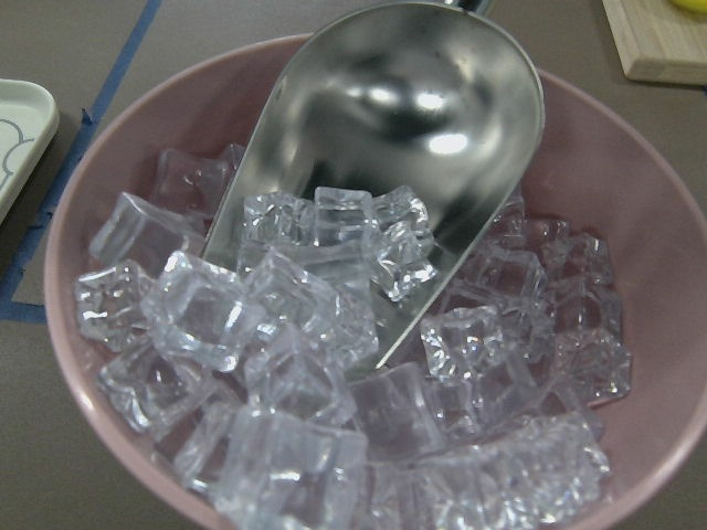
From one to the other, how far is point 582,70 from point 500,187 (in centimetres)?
23.4

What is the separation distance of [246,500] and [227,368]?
0.04 m

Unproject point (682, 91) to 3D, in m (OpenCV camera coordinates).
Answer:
(0.223, -0.120, 0.347)

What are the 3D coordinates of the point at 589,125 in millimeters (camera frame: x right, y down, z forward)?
(91, -56, 199)

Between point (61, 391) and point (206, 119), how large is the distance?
0.14 m

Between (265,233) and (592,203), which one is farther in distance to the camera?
(592,203)

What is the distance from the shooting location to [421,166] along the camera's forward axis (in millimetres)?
190

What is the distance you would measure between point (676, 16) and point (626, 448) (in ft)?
1.15

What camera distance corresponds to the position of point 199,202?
8.34 inches

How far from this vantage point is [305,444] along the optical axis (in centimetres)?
12.5

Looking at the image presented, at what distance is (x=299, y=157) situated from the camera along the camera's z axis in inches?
7.64

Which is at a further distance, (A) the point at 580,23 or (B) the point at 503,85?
(A) the point at 580,23

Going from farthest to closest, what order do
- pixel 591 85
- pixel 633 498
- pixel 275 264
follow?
pixel 591 85
pixel 275 264
pixel 633 498

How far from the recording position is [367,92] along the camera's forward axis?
0.658 feet

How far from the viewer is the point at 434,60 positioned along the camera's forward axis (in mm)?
196

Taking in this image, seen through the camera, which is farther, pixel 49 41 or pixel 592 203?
pixel 49 41

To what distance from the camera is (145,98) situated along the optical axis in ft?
0.62

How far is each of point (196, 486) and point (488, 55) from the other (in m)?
0.17

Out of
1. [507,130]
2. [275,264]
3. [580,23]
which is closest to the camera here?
[275,264]

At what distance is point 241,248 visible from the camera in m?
0.17

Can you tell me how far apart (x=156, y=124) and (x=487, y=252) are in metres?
0.14

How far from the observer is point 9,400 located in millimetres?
225

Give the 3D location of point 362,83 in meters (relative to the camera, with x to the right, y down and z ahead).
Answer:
(0.003, -0.073, 0.202)
